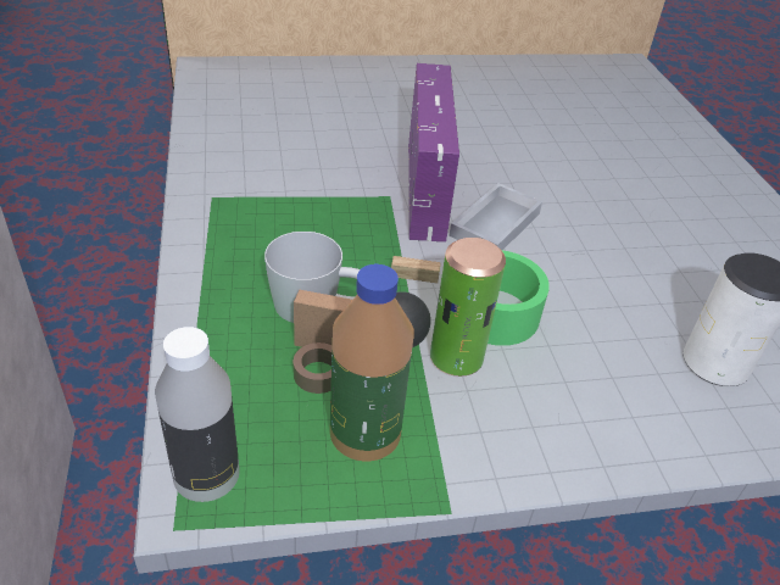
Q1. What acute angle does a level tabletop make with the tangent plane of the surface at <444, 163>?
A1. About 90 deg.

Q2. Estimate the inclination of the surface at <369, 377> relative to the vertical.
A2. About 0 deg.

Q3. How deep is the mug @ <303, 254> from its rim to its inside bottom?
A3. About 63 mm.

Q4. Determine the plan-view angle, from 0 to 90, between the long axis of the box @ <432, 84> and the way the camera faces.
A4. About 3 deg.

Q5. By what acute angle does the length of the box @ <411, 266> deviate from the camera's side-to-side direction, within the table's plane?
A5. About 8 deg.

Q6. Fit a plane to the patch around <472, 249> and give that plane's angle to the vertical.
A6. About 90 deg.

